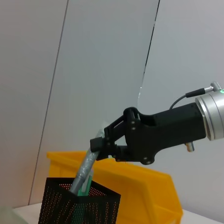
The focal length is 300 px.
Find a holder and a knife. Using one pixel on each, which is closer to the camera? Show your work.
Holder: at (78, 213), depth: about 35.0 cm
Knife: at (85, 173), depth: about 40.1 cm
Comparison: 35.0 < 40.1
Closer to the camera: holder
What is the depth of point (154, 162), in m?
0.891
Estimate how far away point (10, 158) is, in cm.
54.1
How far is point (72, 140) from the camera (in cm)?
68.6
